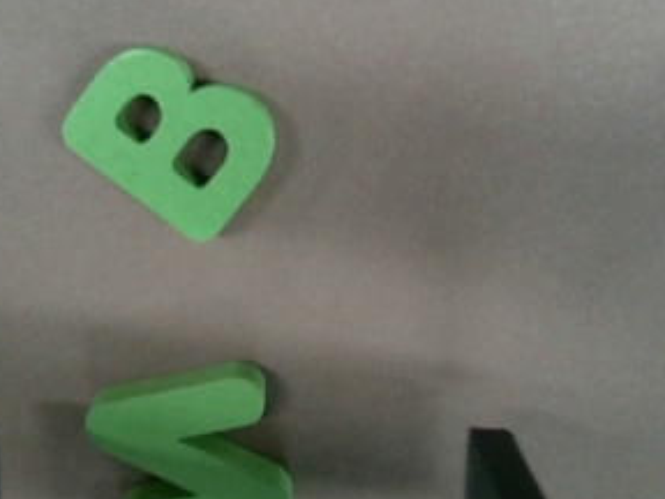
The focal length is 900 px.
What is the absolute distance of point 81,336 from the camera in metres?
0.163

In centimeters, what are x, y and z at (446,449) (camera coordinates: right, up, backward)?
(2.1, -3.6, -16.9)

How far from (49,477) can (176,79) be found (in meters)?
0.082

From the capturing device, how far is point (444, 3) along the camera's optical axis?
0.144m

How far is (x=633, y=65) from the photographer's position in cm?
14.7

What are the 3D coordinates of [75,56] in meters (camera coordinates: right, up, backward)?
(-0.044, 0.033, -0.147)

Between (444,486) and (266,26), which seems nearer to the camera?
(266,26)

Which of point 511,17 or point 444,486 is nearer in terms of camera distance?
point 511,17

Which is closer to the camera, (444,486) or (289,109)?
(289,109)

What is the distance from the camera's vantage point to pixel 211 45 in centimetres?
14.6

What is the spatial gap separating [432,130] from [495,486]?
57 millimetres

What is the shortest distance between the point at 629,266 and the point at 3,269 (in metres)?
0.110

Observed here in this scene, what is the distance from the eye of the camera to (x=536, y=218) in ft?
0.510

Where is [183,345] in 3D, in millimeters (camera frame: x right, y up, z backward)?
(-27, -17, -163)

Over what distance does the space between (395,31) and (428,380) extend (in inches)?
2.46

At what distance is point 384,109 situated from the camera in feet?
0.491

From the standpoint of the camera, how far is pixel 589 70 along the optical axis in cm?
14.8

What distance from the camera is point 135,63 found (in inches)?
5.50

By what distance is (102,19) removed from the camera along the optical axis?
0.145 meters

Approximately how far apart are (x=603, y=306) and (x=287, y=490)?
6.5 cm

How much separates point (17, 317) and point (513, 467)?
0.089 meters
